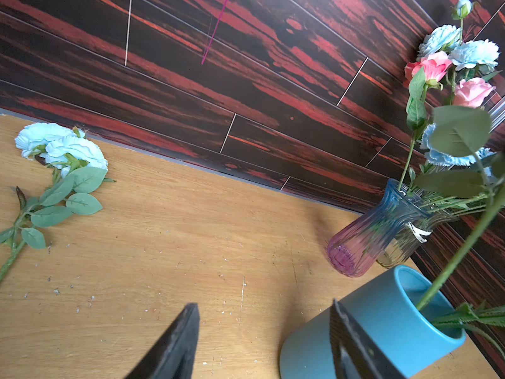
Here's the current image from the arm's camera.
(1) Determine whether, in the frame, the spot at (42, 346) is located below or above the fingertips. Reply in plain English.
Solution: In the frame, the spot at (42, 346) is below the fingertips.
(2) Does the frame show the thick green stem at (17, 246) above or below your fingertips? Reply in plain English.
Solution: The thick green stem at (17, 246) appears above the fingertips in the frame.
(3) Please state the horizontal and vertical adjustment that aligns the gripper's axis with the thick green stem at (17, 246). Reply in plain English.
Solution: To line the gripper up with the thick green stem at (17, 246) in its own frame, it should move 11.6 inches left and 3.3 inches down.
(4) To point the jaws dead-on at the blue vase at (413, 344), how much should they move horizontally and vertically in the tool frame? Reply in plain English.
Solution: To line the gripper up with the blue vase at (413, 344) in its own frame, it should move 5.2 inches right and 4.0 inches down.
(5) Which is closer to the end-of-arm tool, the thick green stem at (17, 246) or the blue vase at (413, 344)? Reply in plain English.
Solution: Of the two candidates, the thick green stem at (17, 246) and the blue vase at (413, 344), the one nearest the TCP is the blue vase.
